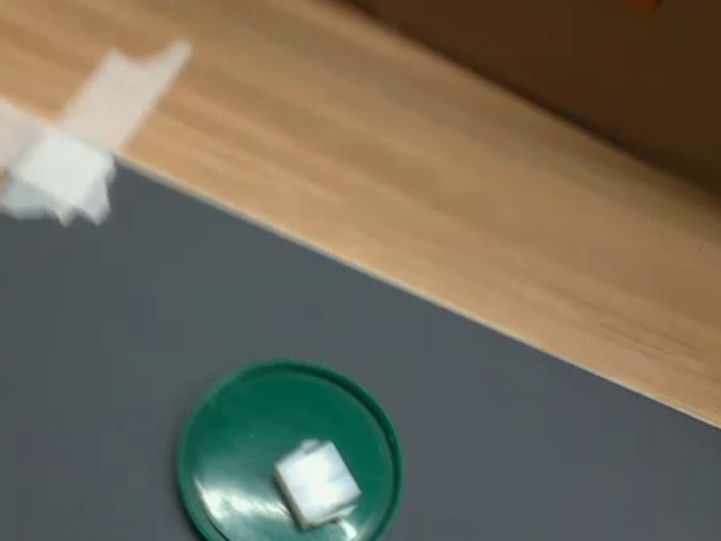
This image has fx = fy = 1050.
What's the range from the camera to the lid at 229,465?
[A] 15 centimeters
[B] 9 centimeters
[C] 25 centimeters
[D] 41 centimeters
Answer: D
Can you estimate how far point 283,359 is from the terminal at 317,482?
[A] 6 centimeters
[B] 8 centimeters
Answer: A
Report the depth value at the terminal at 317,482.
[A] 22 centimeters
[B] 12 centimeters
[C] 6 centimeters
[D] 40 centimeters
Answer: D
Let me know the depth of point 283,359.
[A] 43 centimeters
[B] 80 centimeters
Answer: A
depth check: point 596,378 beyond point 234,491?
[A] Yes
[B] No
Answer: A
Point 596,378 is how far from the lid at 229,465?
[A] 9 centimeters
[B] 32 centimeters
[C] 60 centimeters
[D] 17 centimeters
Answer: D
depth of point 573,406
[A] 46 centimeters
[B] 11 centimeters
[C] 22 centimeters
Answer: A
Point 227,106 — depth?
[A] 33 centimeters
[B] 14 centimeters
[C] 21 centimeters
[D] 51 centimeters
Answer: D
